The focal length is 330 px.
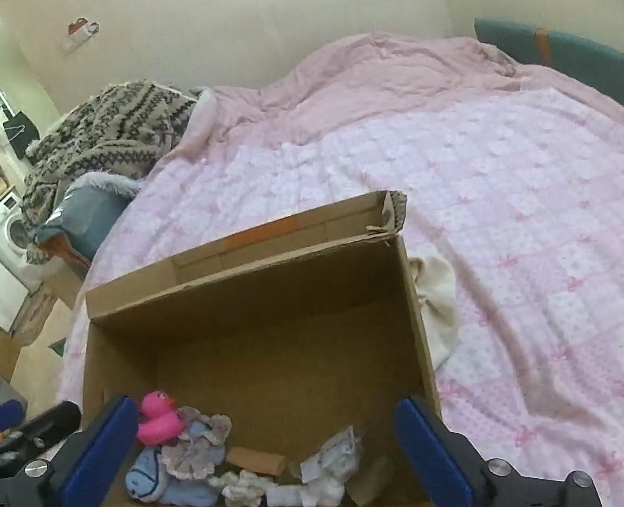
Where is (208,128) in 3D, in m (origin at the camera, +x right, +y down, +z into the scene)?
(-0.310, -0.407, 0.972)

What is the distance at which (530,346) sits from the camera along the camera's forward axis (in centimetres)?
26.4

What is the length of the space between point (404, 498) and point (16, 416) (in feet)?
1.00

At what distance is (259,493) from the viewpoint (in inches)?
8.48

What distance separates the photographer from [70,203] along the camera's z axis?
53.3 cm

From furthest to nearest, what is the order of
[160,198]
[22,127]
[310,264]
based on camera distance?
[22,127], [160,198], [310,264]

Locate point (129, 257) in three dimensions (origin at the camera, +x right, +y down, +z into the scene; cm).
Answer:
(-32.1, -0.1, 53.2)

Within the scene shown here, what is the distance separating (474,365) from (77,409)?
0.32m

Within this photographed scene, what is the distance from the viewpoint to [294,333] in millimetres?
305

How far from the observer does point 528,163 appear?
0.49 meters

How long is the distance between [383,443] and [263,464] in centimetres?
10.5

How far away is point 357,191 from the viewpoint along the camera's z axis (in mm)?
556

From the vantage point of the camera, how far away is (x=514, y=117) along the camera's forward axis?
638 millimetres

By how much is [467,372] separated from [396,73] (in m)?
1.11

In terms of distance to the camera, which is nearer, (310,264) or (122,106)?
(310,264)

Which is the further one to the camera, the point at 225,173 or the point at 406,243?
the point at 225,173

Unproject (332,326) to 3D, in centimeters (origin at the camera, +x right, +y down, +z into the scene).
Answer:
(1.9, 6.6, 29.8)

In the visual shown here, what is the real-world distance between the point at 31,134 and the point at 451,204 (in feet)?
11.53

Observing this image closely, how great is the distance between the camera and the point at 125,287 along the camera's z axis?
0.33 meters

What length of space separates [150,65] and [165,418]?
5.521 ft

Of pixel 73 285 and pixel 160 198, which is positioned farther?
pixel 73 285

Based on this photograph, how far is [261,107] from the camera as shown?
1.33 meters

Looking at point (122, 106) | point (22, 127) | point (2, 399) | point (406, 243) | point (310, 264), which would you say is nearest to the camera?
point (310, 264)
